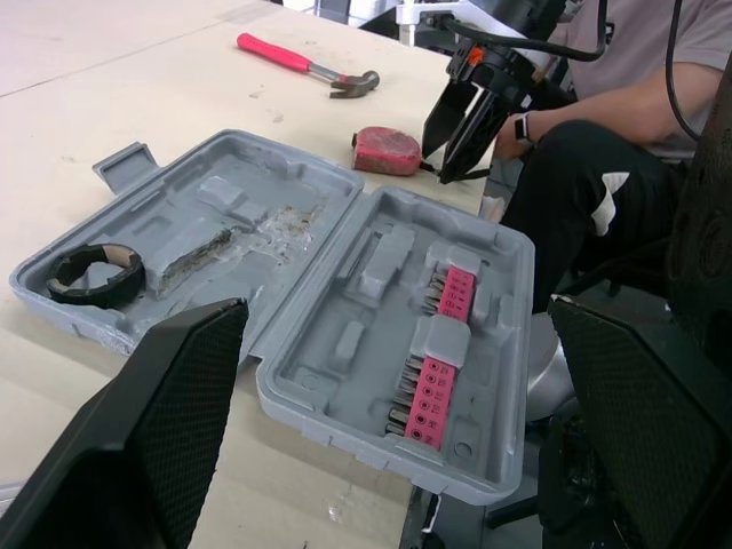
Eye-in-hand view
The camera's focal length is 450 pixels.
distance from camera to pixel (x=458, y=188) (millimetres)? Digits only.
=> 397
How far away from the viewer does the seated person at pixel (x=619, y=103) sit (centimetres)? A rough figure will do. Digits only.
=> 79
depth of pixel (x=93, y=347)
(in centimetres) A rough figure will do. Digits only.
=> 21
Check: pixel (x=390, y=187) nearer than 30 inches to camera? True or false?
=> true
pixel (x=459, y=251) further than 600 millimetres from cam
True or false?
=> false
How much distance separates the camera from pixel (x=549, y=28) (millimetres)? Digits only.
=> 309
